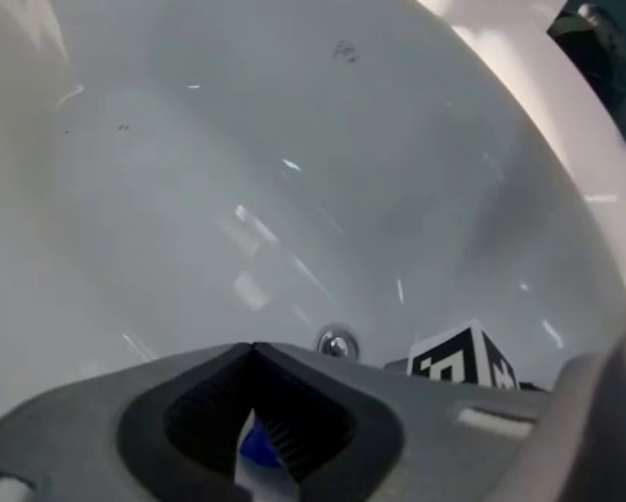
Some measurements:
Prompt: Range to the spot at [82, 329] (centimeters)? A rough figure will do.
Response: 21 cm.

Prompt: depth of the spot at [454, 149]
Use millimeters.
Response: 273 mm.

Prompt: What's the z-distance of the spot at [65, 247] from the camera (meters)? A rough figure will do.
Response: 0.22 m.

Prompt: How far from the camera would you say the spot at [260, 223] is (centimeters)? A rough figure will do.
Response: 34 cm.

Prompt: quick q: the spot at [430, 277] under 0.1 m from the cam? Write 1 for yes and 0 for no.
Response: 0

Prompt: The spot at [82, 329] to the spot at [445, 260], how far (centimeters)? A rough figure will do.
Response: 51 cm.

